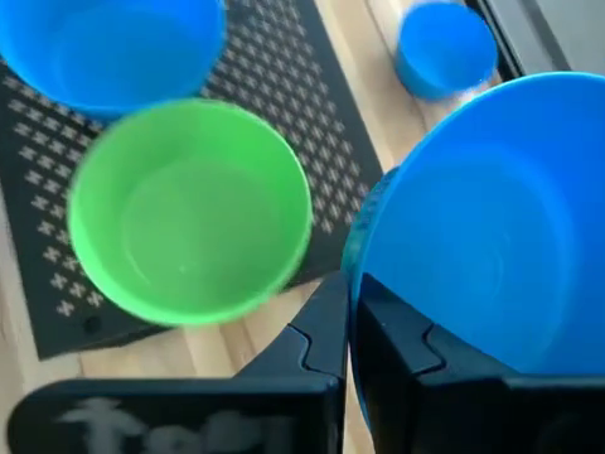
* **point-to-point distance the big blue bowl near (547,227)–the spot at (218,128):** 17 cm
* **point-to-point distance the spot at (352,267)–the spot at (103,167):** 17 cm
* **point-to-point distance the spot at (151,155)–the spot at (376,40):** 36 cm
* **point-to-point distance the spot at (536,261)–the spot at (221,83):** 22 cm
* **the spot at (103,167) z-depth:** 21 cm
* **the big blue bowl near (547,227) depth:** 15 cm
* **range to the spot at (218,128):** 23 cm
